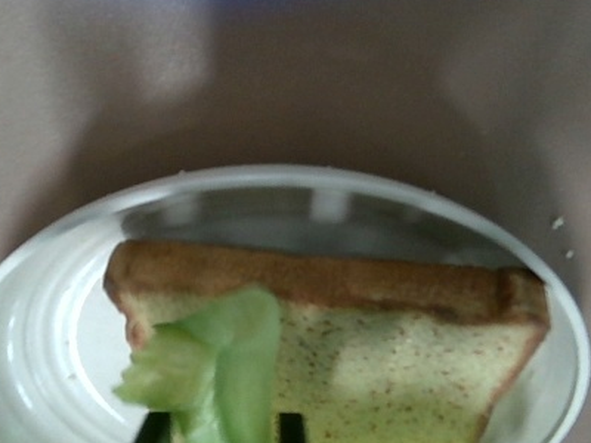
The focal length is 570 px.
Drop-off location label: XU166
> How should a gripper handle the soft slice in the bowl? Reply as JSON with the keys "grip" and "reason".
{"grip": "light and even, without squeezing hard", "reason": "it is soft and could be crushed or torn"}
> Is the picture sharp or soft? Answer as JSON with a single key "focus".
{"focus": "soft and somewhat blurry"}
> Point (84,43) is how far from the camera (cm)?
13.5
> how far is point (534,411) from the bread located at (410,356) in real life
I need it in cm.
6.2
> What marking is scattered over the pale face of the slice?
Small dark specks
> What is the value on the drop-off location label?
XU166
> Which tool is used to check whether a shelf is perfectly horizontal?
A spirit level
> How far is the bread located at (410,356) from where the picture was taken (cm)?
16.0
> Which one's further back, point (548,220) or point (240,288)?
point (548,220)
